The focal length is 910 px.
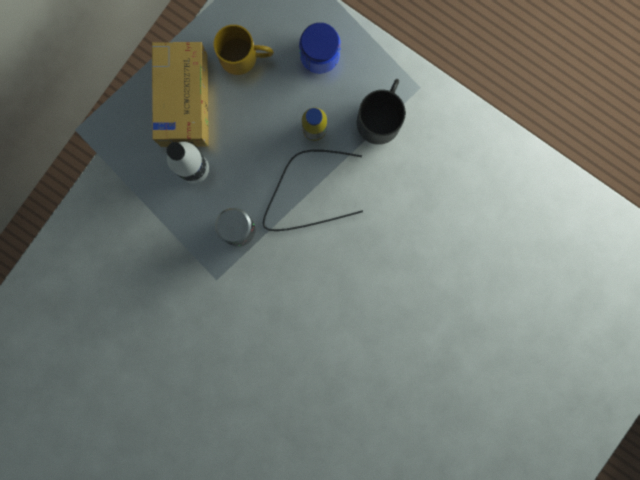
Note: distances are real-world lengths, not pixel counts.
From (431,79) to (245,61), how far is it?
0.370 meters

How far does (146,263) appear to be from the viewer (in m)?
1.774

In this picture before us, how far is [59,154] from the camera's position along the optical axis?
8.345 ft

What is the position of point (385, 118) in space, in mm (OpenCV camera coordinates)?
(129, -239, 1785)

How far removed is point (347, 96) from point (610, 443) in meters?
0.847

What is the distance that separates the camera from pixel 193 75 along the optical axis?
169.7 cm

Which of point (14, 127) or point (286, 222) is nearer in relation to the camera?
point (286, 222)

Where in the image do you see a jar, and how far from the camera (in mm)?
(319, 48), 1695 mm

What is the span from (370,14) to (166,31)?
57.8 centimetres

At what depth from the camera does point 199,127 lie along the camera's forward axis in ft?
5.552

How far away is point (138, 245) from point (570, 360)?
87.1 cm

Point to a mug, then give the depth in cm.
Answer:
(381,115), 178.5 cm

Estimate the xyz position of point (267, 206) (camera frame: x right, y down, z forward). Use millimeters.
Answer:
(-103, -66, 1780)

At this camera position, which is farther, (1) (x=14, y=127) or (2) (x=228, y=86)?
(1) (x=14, y=127)

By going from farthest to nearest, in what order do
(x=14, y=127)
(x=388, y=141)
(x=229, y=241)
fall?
(x=14, y=127)
(x=388, y=141)
(x=229, y=241)

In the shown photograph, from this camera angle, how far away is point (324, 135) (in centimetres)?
178.5

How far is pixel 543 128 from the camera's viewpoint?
2549 millimetres

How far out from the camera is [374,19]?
2.564 meters

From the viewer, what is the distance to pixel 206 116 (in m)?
1.760
